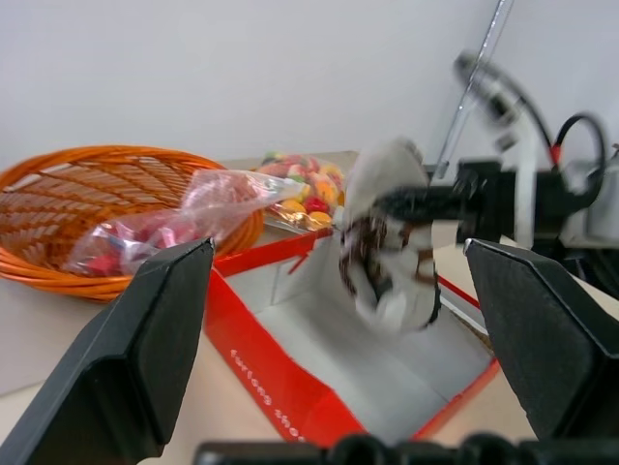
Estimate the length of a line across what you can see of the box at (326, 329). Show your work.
Actual size ≈ 19.0 cm
Edges: (252, 250), (425, 435)
Size in pixels = sqrt((425 - 252)^2 + (435 - 250)^2) = 253 px
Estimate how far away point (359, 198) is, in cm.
28.1
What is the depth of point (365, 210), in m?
0.28
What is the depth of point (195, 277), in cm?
8.9
